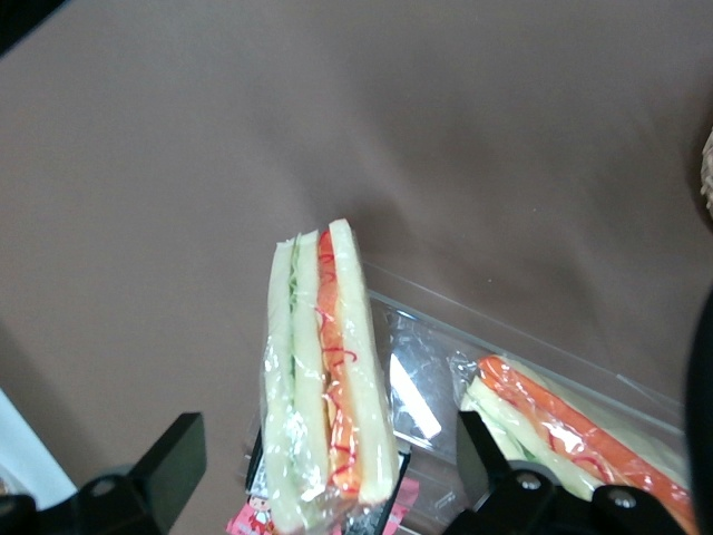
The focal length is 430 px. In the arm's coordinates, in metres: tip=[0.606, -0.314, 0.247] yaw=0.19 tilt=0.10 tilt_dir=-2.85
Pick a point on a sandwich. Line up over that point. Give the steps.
Sandwich: at (324, 378)
Spot straight below the gripper: (347, 378)
Offset right in the image ≈ -0.012 m
Offset up in the image ≈ -0.002 m
Image right, in the arm's axes = (cos(yaw), sin(yaw)) = (cos(0.19), sin(0.19)) = (0.982, 0.189)
Image up, in the arm's axes = (-sin(yaw), cos(yaw)) = (-0.189, 0.982)
Move = offset right * image right + offset up * image up = -0.012 * (0.982, 0.189) + (-0.002) * (-0.189, 0.982) = (-0.011, -0.004) m
Target = tip + move = (0.606, -0.314) + (-0.011, -0.004) = (0.595, -0.318) m
Distance to move = sqrt((-0.011)^2 + (-0.004)^2) = 0.012 m
Lined up before the move (within 0.02 m)? 0.012 < 0.02, so yes
